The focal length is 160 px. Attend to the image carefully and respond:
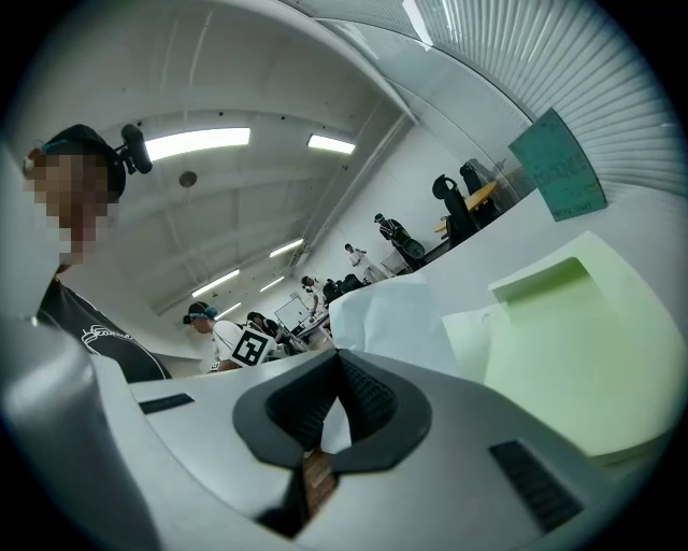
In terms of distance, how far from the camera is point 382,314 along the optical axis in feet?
0.942

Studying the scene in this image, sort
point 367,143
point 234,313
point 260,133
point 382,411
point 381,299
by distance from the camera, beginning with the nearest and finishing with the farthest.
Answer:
point 382,411 → point 381,299 → point 260,133 → point 367,143 → point 234,313

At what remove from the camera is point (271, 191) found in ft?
11.658

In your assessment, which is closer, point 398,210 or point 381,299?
point 381,299

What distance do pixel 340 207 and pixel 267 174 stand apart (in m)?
2.405

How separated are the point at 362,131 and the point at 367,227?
2639 millimetres

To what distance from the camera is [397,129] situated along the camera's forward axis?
114.14 inches

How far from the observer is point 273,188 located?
11.589ft

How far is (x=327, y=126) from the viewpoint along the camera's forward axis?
2.876 meters

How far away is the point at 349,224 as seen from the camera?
5.275m

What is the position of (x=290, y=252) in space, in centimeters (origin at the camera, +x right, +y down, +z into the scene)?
(-216.7, -77.1, 652.4)

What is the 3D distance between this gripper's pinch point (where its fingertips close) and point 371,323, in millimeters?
199

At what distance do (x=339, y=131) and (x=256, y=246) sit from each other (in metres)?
4.126

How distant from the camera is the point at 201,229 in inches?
113.29

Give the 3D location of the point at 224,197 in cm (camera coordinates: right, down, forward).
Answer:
(-244.2, -150.8, 273.7)

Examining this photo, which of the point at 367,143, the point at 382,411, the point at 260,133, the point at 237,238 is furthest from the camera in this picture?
the point at 237,238

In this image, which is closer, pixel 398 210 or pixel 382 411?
pixel 382 411

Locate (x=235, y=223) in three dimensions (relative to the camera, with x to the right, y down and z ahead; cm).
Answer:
(-267.2, -118.8, 354.9)

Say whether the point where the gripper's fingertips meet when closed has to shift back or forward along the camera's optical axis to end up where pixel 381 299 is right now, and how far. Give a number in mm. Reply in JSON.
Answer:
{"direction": "forward", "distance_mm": 198}

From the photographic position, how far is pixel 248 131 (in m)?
1.309

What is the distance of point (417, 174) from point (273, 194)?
3.605m

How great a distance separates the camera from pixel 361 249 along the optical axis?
5329 millimetres

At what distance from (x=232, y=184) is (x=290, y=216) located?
2.370 m

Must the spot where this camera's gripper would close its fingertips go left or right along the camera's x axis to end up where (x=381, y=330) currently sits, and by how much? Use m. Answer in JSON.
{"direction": "right", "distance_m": 0.074}

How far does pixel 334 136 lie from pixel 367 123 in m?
0.824

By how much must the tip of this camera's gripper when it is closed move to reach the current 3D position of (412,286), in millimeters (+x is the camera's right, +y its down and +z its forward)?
(133, -24, 178)

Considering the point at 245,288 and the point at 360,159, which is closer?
the point at 360,159
